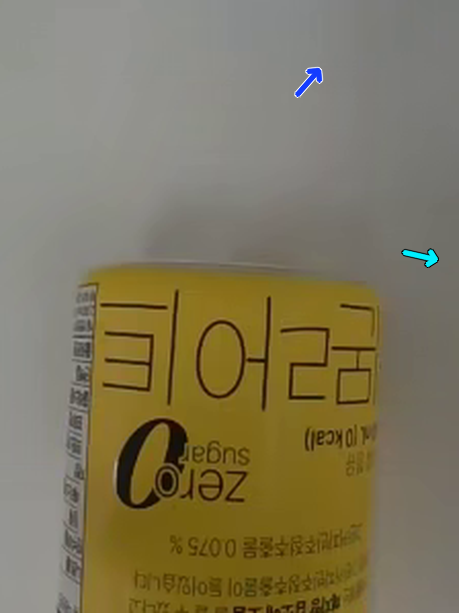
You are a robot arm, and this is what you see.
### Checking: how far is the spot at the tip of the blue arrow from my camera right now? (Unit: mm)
204

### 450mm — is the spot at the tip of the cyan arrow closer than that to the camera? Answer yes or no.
yes

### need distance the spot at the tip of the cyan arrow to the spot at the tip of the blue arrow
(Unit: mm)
56

